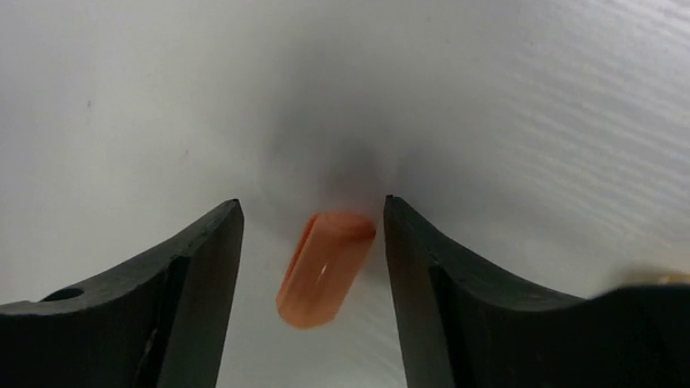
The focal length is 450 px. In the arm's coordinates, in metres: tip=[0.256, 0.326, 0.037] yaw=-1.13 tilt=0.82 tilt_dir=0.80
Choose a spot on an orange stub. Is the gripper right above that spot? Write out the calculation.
Orange stub: pixel (334, 244)
Going straight down, the gripper lands at: (322, 203)
Gap right in the image ≈ 0.009 m
Gap up in the image ≈ -0.010 m
Image right, in the arm's axes = (cos(yaw), sin(yaw)) = (cos(-1.13), sin(-1.13)) = (0.427, -0.904)
Image up, in the arm's axes = (-sin(yaw), cos(yaw)) = (0.904, 0.427)
Move = gap right × image right + gap up × image up = 0.009 × (0.427, -0.904) + (-0.010) × (0.904, 0.427) = (-0.005, -0.012) m
New position = tip + move = (0.256, 0.326) + (-0.005, -0.012) = (0.251, 0.314) m
Length of the move = √((-0.005)² + (-0.012)²) = 0.013 m
Lined up (within 0.02 m)? 0.013 < 0.02, so yes
